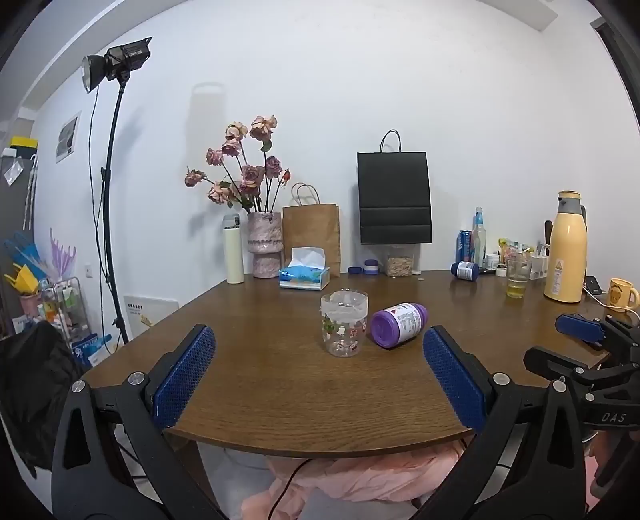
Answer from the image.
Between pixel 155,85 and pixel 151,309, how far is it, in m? 1.218m
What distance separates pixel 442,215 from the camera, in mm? 912mm
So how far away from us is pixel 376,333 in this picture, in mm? 391mm
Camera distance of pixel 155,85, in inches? 34.2in
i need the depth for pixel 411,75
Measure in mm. 813mm
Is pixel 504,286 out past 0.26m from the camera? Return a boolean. true
